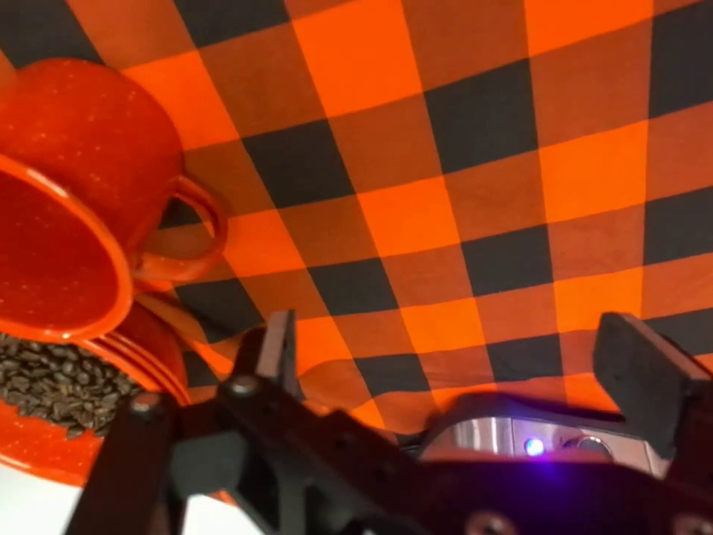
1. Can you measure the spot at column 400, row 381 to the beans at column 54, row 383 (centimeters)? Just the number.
20.7
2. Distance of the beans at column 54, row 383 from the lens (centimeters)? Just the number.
31.7
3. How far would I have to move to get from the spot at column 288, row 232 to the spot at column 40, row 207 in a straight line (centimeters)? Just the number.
11.9
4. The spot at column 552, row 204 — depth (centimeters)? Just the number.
24.4
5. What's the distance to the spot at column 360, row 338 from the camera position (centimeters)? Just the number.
31.9
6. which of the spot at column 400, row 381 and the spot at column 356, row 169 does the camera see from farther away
spot at column 400, row 381
